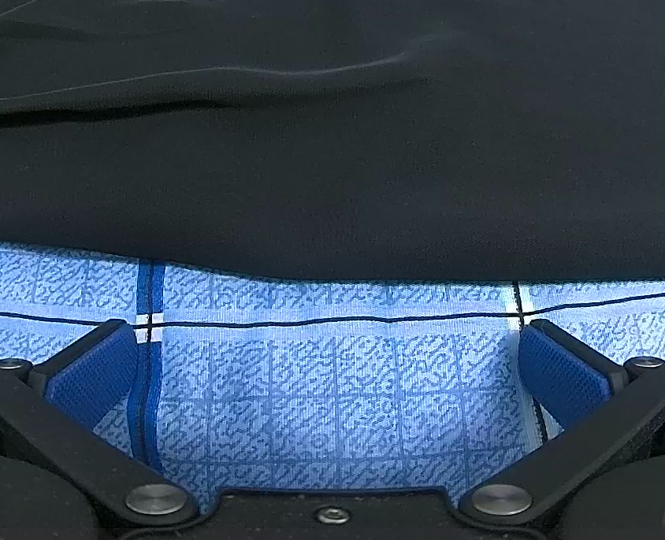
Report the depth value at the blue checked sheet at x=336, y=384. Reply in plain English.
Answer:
Looks like 15 cm.
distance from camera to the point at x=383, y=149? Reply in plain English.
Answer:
17 cm or so.
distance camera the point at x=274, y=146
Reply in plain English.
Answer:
About 18 cm.
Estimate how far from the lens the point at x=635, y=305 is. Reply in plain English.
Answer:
16 cm, roughly.
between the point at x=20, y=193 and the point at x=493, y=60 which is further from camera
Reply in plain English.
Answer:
The point at x=493, y=60 is further.
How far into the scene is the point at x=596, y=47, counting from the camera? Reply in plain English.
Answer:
21 cm or so.
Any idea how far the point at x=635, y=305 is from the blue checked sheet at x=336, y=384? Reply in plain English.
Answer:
Best guess: 9 cm.
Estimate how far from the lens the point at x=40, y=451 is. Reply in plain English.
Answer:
Approximately 7 cm.
